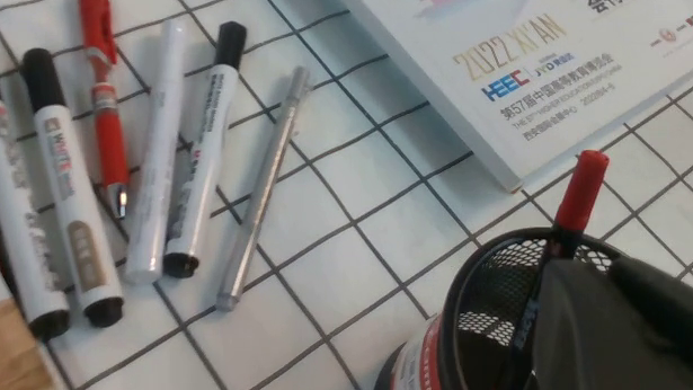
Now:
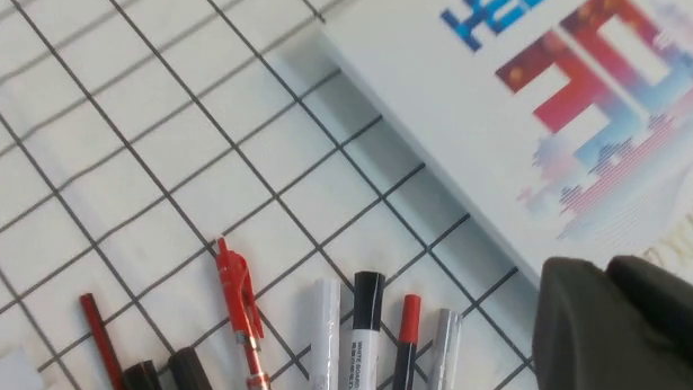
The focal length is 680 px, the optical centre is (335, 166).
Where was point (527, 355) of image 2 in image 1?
[379, 122]
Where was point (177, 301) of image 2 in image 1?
[32, 22]
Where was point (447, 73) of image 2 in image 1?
out of view
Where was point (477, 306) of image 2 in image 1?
[336, 80]
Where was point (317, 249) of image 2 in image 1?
[187, 12]
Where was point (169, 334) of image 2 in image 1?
[17, 48]
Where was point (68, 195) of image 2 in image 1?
out of view
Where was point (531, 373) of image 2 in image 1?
[380, 136]
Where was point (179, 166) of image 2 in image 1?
out of view
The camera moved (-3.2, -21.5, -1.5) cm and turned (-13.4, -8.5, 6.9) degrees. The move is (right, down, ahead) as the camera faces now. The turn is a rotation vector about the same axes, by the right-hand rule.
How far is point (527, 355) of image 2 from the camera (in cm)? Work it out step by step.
Same point in image 1: (379, 122)
Lens distortion: small
Corrected for the turn = (379, 122) rotated by (13.4, 8.5, -6.9) degrees = (471, -58)
Parallax in y = -58 − 355 = -413 px
Pixels from centre = -58 − 166 = -224 px
Depth = (focal length × move down − pixels from centre × move ahead) / parallax = (680 × (-21.5) − (-224) × (-1.5)) / (-413) = (-14620 − 336) / (-413) = -14956 / (-413) = 36.2 cm
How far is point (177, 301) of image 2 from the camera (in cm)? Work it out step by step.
Same point in image 1: (32, 22)
Lens distortion: small
Corrected for the turn = (32, 22) rotated by (13.4, 8.5, -6.9) degrees = (105, -109)
Parallax in y = -109 − 301 = -410 px
Pixels from centre = -109 − 166 = -275 px
Depth = (focal length × move down − pixels from centre × move ahead) / parallax = (680 × (-21.5) − (-275) × (-1.5)) / (-410) = (-14620 − 412.5) / (-410) = -15032.5 / (-410) = 36.7 cm
